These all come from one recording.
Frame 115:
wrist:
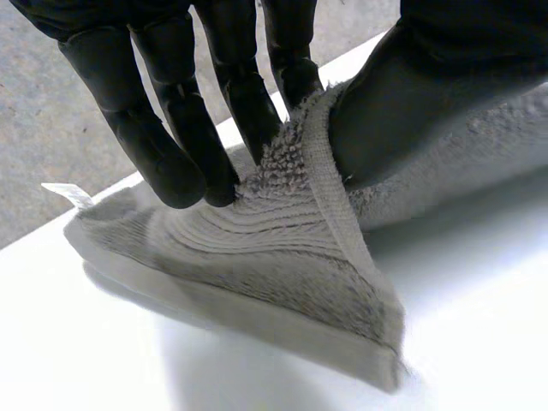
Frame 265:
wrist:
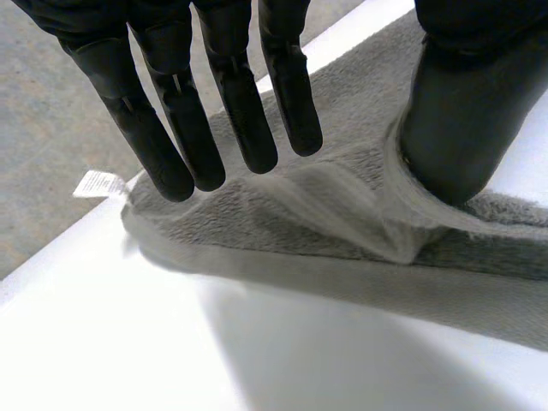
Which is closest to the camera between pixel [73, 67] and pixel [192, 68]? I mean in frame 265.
It looks like pixel [73, 67] is nearer.
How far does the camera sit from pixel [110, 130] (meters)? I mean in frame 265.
0.570 meters or so.
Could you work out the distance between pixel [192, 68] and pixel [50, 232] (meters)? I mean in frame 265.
The distance is about 0.377 meters.
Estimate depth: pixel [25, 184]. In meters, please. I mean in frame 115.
It's roughly 0.527 meters from the lens.
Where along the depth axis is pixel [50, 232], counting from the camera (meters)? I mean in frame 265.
Close to 0.566 meters.
